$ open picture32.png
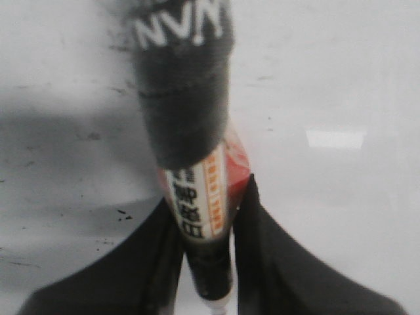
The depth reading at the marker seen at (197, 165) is 0.078 metres.
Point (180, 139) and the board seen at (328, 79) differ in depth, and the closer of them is point (180, 139).
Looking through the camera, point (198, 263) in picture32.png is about 0.102 metres away.
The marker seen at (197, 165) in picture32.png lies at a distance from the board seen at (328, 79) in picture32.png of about 0.050 metres.
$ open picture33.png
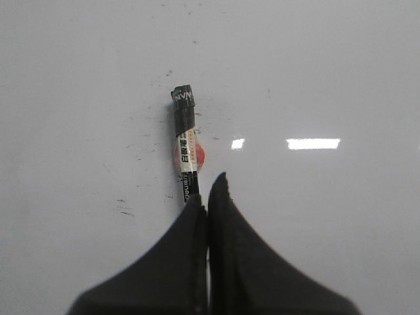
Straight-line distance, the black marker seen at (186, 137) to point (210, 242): 0.191 metres.
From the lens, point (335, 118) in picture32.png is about 0.107 metres away.
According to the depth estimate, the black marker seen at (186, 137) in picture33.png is 0.295 metres from the camera.
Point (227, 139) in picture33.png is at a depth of 0.332 metres.
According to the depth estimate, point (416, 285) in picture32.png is 0.170 metres from the camera.
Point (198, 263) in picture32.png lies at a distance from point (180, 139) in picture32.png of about 0.047 metres.
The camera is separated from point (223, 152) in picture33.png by 0.332 metres.
